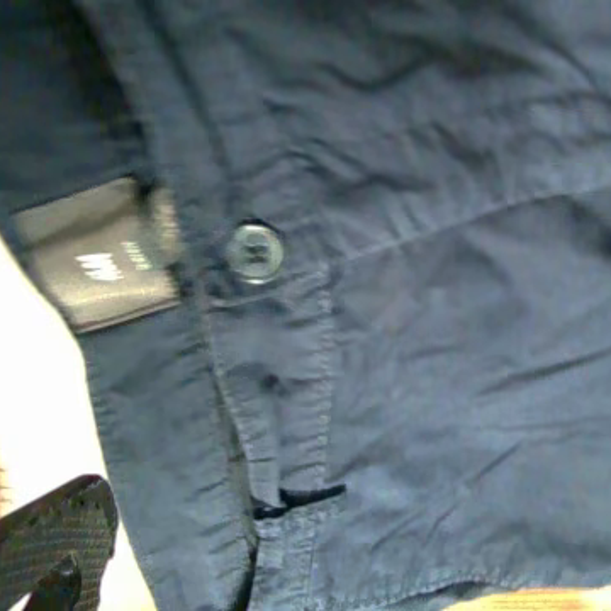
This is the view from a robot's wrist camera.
Q1. tcp to the button along the approach axis, how far
Measure in cm.
A1. 9.8

Q2. how far the tag from gripper fingers
Measure in cm.
A2. 11.1

Q3. What vertical correction in the tool frame aligns the tool tip with the button (cm)? Use signs: + is up.
A3. +0.9

Q4. The button - right of the hand or not? Yes or no?
A4. no

